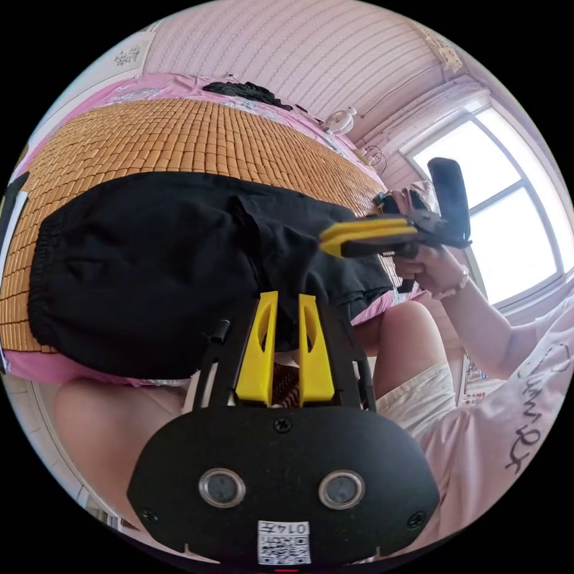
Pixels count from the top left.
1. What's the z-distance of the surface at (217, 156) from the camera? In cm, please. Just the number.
29.6
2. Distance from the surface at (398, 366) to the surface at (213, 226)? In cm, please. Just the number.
46.8
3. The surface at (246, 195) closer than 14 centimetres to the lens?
No
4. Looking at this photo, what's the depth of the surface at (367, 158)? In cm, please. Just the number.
121.6
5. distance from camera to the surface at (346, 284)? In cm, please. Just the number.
31.7
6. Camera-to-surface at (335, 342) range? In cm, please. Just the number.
8.3
